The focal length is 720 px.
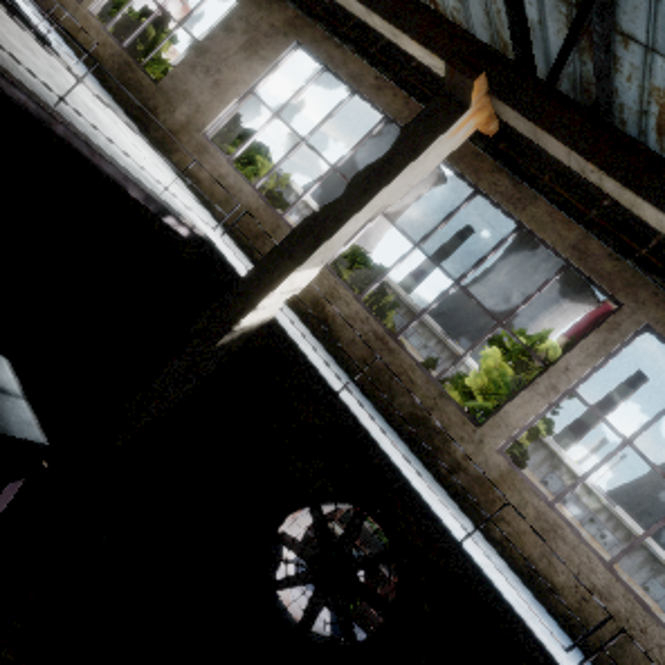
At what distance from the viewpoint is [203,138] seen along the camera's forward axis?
46.0 ft

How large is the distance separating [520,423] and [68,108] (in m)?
7.33

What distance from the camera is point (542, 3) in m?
10.0

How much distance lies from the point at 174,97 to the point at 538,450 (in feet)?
144

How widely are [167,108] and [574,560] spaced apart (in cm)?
1099

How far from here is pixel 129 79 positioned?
15225 millimetres

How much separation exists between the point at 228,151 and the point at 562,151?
1013 inches

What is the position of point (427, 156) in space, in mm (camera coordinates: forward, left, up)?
(8928, -1098, 2184)

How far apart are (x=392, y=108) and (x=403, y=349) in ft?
14.3

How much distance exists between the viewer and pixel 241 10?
14.7 m

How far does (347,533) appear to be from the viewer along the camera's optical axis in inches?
432

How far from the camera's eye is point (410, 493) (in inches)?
332

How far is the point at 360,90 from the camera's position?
13.1 meters

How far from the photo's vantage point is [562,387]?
1061 cm

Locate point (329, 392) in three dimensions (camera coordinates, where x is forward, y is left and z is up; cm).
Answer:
(907, 11, -70)

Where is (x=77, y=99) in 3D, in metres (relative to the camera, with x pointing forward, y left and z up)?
(9.38, 3.58, 3.26)

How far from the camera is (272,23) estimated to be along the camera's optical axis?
14.3 metres

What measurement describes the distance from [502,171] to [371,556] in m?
6.19
